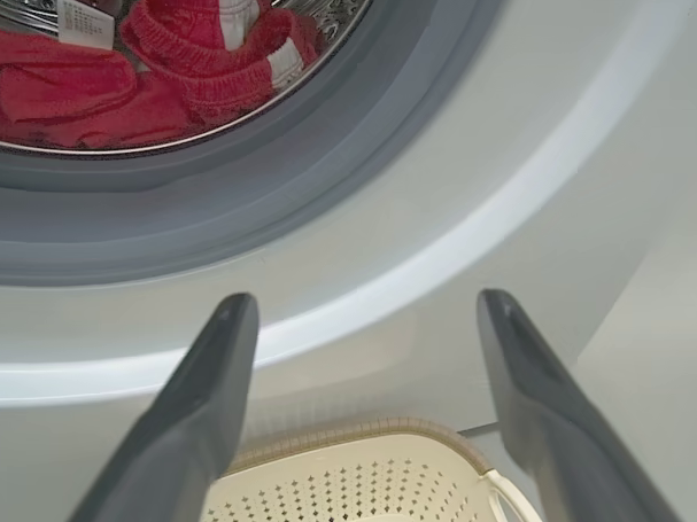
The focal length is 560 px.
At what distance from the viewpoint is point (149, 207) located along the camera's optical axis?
10.20 inches

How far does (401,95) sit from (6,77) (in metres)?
0.20

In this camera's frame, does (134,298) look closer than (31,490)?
Yes

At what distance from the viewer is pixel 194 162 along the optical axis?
27.6 centimetres

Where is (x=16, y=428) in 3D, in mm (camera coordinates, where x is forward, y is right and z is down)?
(304, -181, 92)

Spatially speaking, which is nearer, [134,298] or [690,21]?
[690,21]

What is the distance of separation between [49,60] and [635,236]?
329 millimetres

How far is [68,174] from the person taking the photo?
271 millimetres

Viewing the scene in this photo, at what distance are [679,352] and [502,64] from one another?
510 mm

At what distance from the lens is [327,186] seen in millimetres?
248

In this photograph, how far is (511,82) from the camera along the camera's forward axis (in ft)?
0.76

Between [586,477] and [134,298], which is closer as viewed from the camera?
[586,477]

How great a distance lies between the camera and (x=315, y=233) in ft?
0.90

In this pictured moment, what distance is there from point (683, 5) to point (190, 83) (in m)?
0.22

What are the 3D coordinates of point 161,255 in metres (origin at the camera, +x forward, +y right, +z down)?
(0.258, -0.087, -0.002)

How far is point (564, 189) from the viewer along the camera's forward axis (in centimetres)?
26.4

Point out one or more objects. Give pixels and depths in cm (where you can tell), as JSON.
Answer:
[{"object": "grey rubber ring", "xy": [357, 139]}, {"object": "basket", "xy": [357, 436], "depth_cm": 38.3}]

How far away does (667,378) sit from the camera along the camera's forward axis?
0.58m
